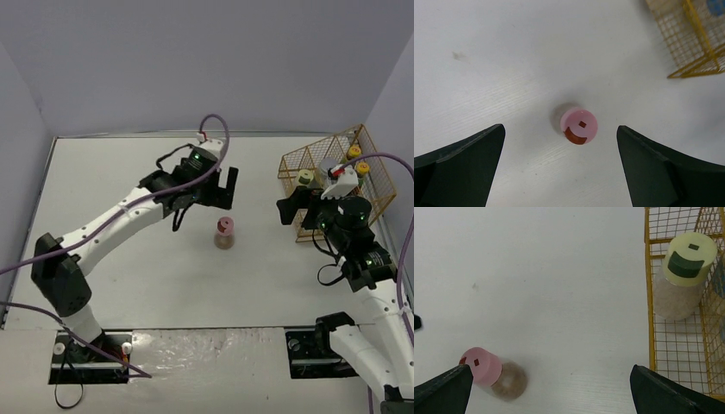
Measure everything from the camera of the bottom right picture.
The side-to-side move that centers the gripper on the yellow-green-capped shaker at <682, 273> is 135 mm to the right.
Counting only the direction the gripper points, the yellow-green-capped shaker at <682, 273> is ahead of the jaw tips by 140 mm.
